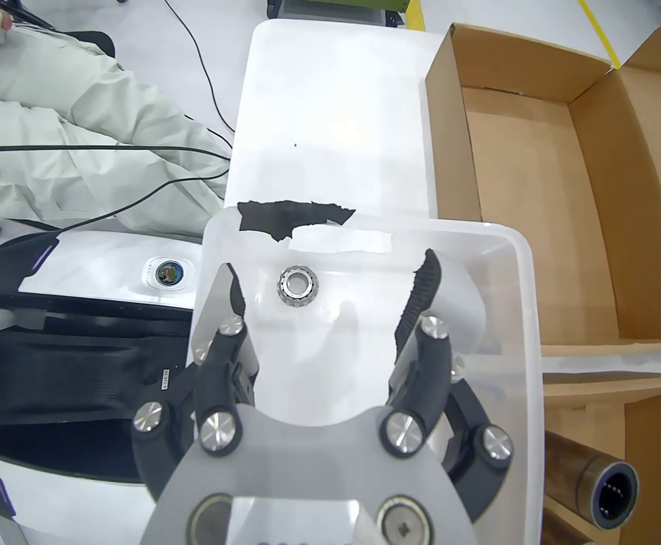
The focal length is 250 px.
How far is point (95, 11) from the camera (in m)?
1.100
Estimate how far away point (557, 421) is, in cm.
20.9
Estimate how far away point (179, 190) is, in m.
0.474
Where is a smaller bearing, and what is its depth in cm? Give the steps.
Location: (297, 283)
Endpoints: (277, 286), (318, 286)
Apparent size = 318 - 277 = 41 px
Actual size ≈ 3.6 cm
Depth = focal length * actual size / apparent size = 250 * 3.6 / 41 = 22.0 cm
